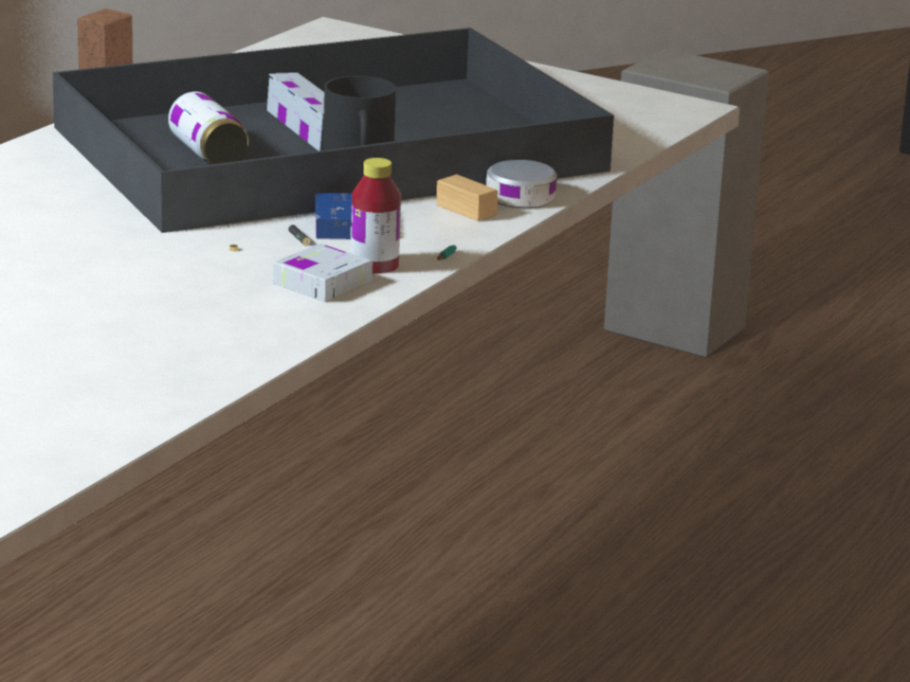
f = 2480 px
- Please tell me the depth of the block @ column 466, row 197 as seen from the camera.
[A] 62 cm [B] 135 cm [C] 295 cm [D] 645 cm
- [C] 295 cm
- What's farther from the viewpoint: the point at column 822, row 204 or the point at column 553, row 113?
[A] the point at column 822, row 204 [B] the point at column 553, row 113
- [A] the point at column 822, row 204
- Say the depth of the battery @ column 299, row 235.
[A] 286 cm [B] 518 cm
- [A] 286 cm
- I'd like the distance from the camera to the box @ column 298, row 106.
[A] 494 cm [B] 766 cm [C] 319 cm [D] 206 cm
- [C] 319 cm
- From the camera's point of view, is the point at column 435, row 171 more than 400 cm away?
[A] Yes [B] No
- [B] No
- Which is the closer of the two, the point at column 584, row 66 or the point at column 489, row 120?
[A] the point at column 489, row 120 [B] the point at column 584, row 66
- [A] the point at column 489, row 120
